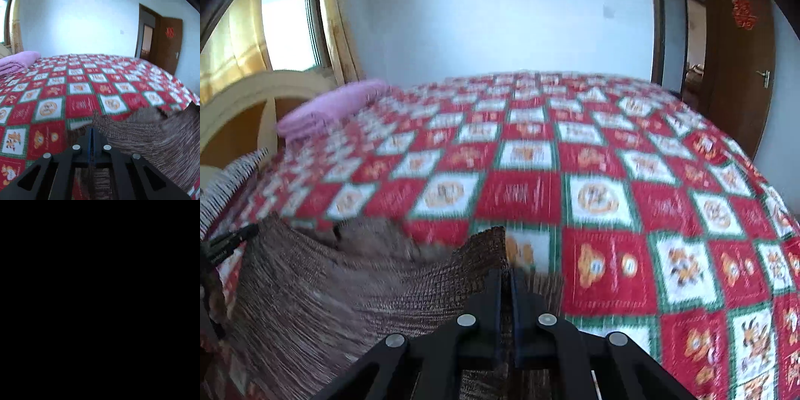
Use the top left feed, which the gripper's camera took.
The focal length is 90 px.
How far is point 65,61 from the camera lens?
689 millimetres

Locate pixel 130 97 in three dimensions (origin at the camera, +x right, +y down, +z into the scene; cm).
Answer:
(11.2, -1.0, 33.8)

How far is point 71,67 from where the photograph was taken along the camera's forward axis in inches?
21.58

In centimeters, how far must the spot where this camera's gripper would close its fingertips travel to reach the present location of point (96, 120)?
9.1

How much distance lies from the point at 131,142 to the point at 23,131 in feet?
0.839

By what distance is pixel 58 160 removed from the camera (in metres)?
0.056

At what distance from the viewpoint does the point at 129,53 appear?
2.029 meters

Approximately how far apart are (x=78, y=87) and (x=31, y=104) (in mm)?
177

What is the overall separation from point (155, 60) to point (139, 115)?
9.450ft

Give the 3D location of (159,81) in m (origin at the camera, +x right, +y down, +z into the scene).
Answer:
(0.400, -0.130, 0.533)

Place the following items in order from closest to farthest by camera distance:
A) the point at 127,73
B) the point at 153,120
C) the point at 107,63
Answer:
the point at 153,120 → the point at 127,73 → the point at 107,63

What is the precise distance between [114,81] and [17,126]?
418 mm

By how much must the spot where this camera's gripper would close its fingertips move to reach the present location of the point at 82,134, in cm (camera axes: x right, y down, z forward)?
(-2.2, 2.6, 4.9)

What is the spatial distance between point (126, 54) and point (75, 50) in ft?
3.891

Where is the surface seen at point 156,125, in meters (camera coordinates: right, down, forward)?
(0.154, 0.067, 0.216)

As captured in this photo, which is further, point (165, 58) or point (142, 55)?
point (142, 55)

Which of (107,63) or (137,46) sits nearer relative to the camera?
(107,63)

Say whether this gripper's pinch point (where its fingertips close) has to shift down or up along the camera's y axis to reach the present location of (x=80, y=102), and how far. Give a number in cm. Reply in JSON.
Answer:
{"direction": "up", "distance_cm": 3.3}

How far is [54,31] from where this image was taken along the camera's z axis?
1285 mm

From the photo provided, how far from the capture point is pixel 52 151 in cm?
14.8

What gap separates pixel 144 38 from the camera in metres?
3.309

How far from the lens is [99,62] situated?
2.217 ft

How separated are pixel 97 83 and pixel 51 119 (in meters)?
0.247

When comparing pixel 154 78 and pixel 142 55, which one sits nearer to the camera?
pixel 154 78

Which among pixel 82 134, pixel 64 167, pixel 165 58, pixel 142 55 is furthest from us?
pixel 142 55

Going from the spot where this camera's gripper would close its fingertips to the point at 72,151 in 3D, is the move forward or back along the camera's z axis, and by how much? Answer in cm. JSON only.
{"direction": "back", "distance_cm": 6.2}

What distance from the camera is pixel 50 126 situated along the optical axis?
0.634ft
